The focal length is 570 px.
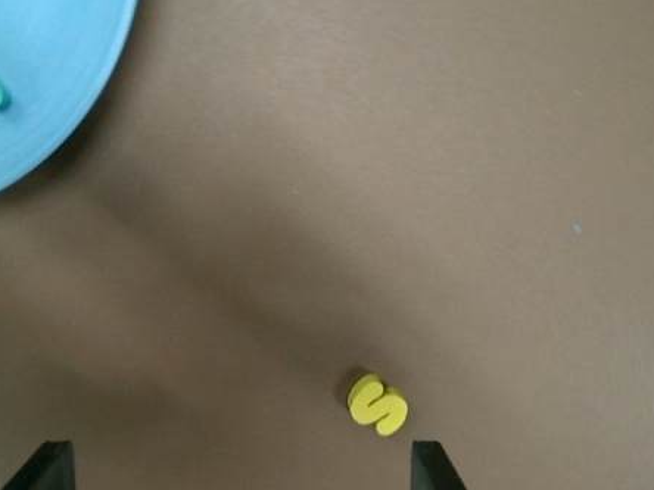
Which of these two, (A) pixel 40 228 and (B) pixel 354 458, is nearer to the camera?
(A) pixel 40 228

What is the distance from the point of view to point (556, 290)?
248mm

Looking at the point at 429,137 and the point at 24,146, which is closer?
the point at 24,146

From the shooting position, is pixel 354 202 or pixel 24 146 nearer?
pixel 24 146

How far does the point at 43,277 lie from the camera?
0.22 m

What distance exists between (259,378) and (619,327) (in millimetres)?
155

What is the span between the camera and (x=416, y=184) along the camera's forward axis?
0.760 ft

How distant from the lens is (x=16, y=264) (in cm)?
22.1

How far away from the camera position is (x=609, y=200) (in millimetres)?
242

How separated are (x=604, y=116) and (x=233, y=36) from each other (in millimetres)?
149

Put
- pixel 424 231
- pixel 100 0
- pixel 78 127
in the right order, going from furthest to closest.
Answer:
pixel 424 231 → pixel 78 127 → pixel 100 0

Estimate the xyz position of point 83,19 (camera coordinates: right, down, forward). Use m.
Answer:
(-0.085, -0.078, 0.190)

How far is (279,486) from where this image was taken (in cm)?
25.5

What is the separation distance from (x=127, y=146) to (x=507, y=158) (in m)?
0.15

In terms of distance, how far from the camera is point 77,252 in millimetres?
222

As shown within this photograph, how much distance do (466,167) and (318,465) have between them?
0.471 ft

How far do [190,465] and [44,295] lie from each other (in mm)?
97

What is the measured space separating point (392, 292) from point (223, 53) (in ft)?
0.38

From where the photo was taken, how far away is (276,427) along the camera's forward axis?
0.25m

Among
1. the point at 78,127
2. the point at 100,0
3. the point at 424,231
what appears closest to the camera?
the point at 100,0

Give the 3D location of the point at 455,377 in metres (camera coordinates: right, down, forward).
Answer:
(0.055, 0.057, 0.252)

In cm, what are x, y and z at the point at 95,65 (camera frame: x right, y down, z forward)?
(-7.8, -6.1, 18.5)

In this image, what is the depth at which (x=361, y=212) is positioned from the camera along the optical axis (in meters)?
0.23
